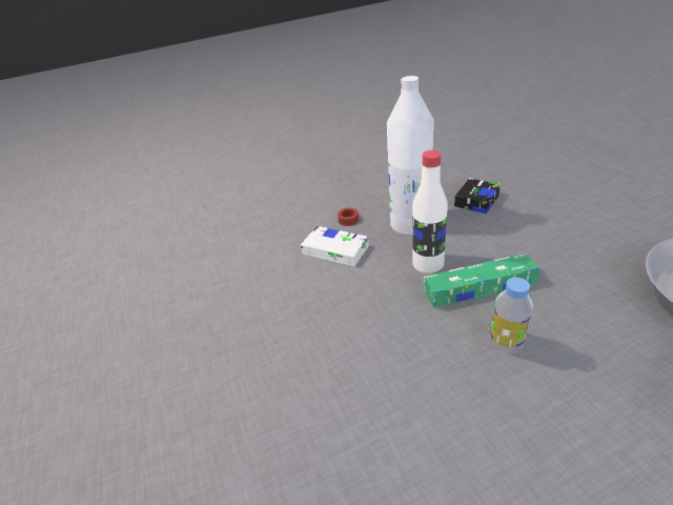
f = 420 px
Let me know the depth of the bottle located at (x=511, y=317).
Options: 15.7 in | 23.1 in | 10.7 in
23.1 in

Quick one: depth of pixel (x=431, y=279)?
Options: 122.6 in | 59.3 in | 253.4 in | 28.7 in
28.7 in

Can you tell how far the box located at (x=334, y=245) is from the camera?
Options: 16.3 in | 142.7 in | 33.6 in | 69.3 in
33.6 in

